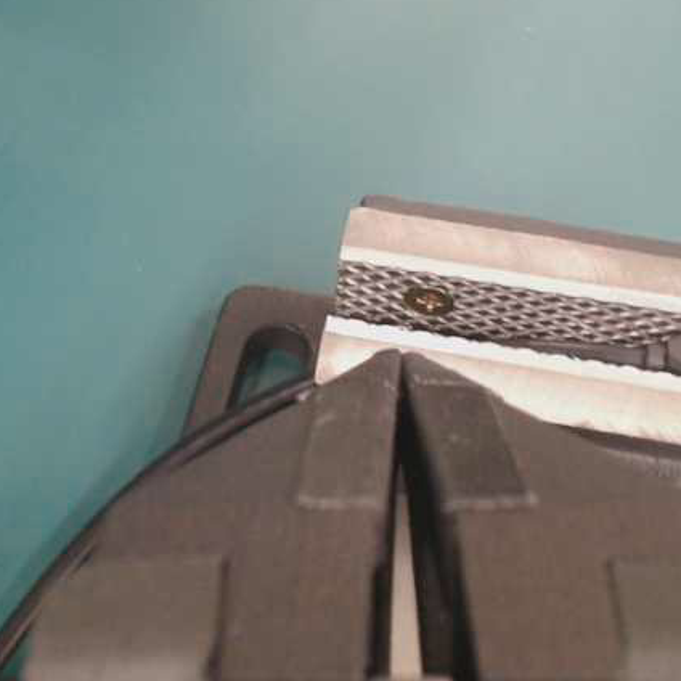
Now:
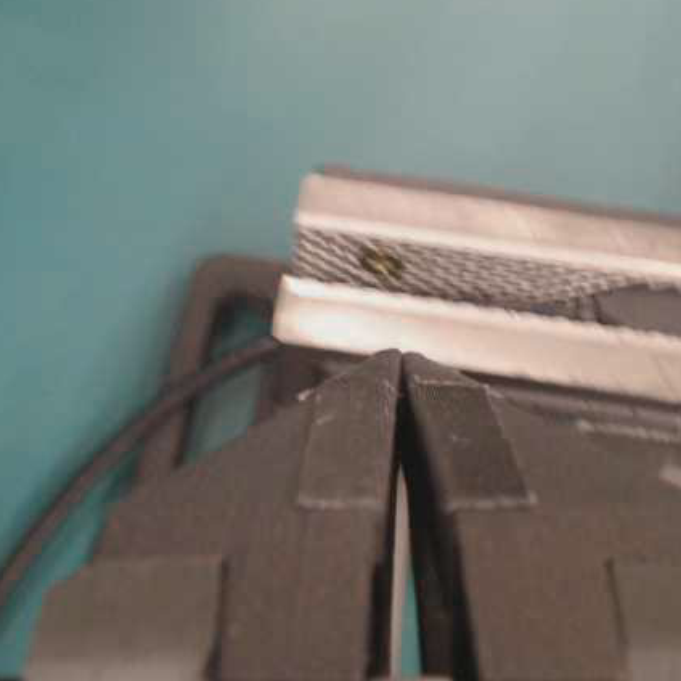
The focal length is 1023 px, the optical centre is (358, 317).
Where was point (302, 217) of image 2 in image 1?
[346, 252]
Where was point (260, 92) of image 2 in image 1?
[298, 120]
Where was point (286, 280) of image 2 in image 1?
[327, 318]
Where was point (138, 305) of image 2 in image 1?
[168, 343]
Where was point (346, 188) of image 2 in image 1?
[392, 221]
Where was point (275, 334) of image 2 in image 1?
[313, 376]
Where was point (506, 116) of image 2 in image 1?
[555, 147]
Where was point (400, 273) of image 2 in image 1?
[451, 314]
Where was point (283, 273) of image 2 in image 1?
[323, 311]
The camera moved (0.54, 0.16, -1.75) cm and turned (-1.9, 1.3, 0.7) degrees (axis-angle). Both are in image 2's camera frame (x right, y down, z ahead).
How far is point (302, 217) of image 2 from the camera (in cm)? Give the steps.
In image 1: (346, 252)
Lens distortion: small
Corrected for the turn = (346, 252) rotated by (1.9, -1.3, -0.7) degrees = (322, 218)
Parallax in x = 322 − 302 = 20 px
Pixels from centre = 322 − 358 = -36 px
Depth = (focal length × move right − pixels from centre × move ahead) ÷ parallax = (1023 × 0.54 − (-36) × (-1.75)) ÷ 20 = (552.42 − 63) ÷ 20 = 489.42 ÷ 20 = 24.5 cm
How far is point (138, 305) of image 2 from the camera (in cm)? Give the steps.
In image 1: (168, 343)
Lens distortion: small
Corrected for the turn = (168, 343) rotated by (1.9, -1.3, -0.7) degrees = (144, 312)
Parallax in y = 312 − 305 = 7 px, too small to triangulate
Estimated depth ≈ 28.9 cm
